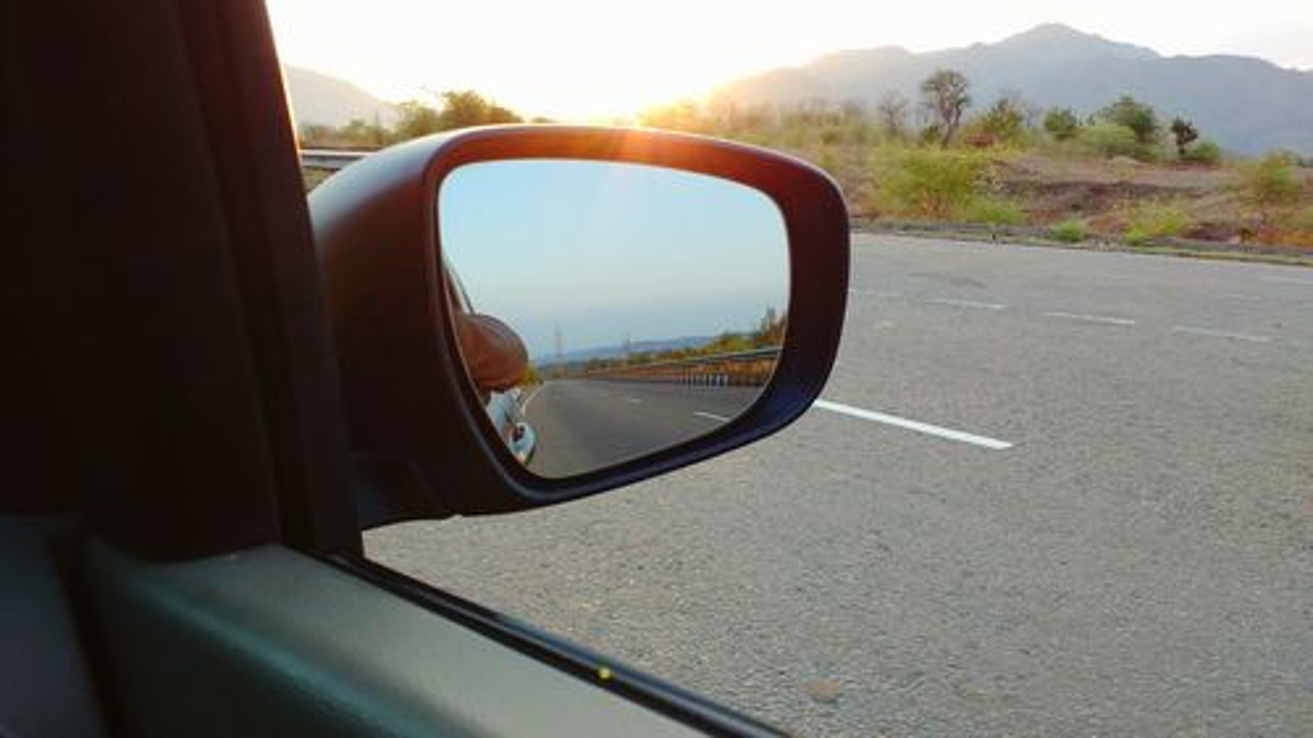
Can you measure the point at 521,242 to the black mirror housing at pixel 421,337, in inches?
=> 4.3
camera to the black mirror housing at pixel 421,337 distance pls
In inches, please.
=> 28.8
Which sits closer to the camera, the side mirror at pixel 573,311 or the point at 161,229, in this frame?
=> point at 161,229
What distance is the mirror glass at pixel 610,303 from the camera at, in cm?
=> 86.8
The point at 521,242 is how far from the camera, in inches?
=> 32.5
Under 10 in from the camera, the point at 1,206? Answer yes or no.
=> no
